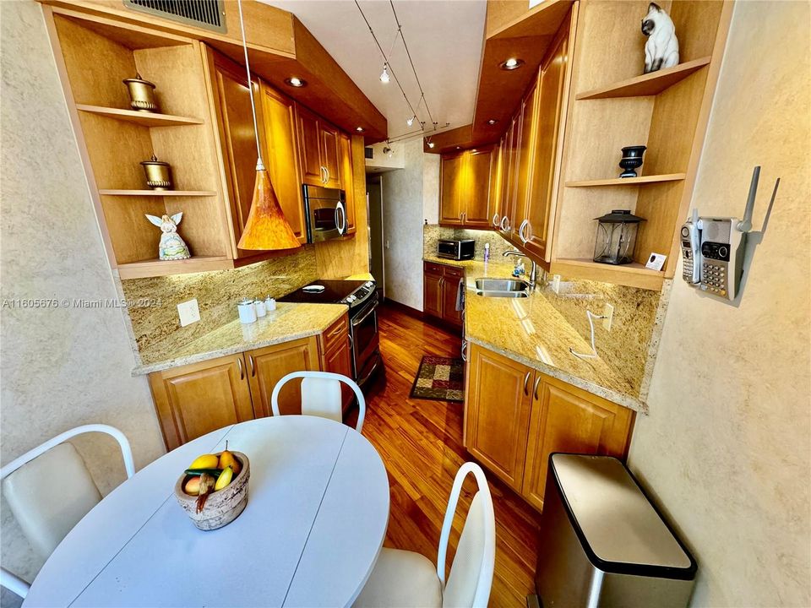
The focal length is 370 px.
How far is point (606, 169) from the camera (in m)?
1.233
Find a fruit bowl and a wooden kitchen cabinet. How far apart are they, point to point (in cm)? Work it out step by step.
Fruit bowl: at (218, 499), depth ≈ 81.9 cm
Wooden kitchen cabinet: at (547, 149), depth ≈ 137.9 cm
Gap in the image plane ≈ 139.0 cm
Depth gap = 137.9 − 81.9 = 56.0 cm
Total distance = √(gap in the image plane² + depth gap²) = √(139.0² + 56.0²) = 149.9 cm
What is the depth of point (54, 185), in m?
1.131
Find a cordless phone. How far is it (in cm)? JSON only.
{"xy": [691, 252], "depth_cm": 91.4}
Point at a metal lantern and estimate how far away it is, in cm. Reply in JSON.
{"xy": [616, 237], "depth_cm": 118.8}
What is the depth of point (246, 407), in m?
1.627
